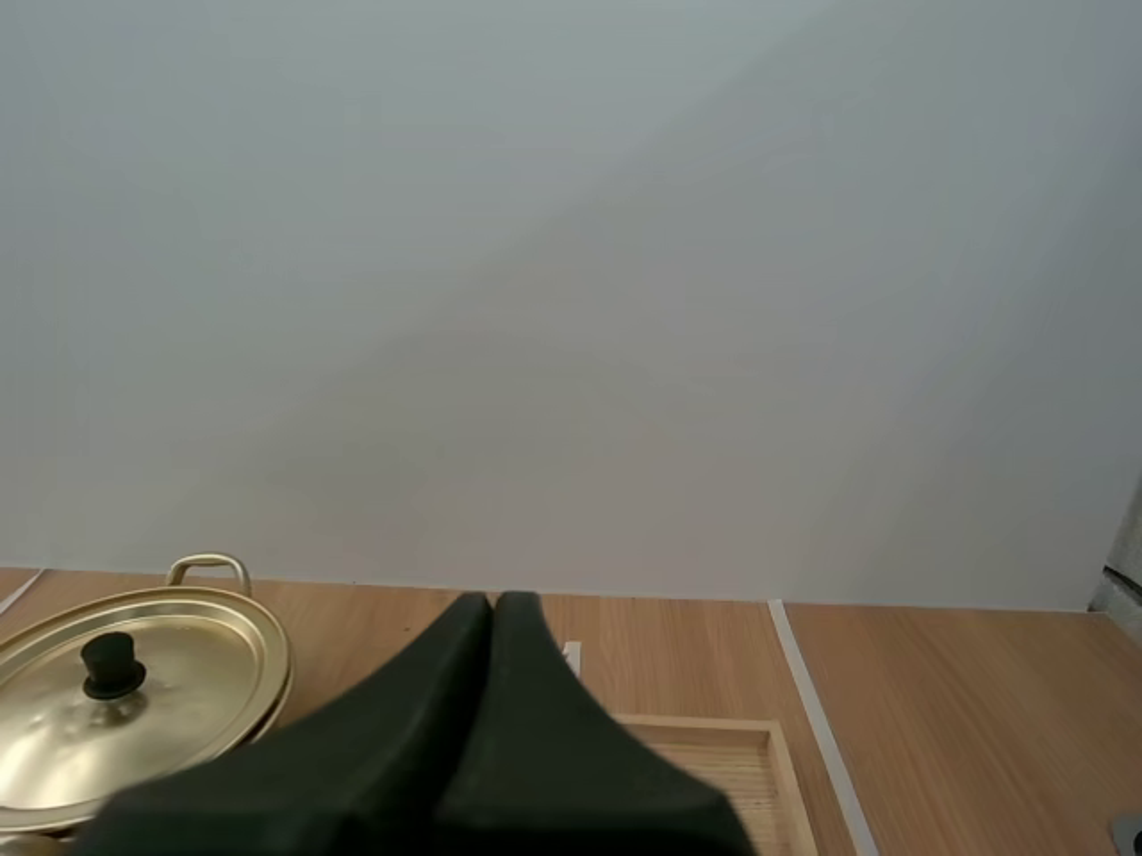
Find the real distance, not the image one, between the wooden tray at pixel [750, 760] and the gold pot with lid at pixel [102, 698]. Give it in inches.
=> 14.1 in.
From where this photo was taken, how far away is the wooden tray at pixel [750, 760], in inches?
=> 16.2 in.
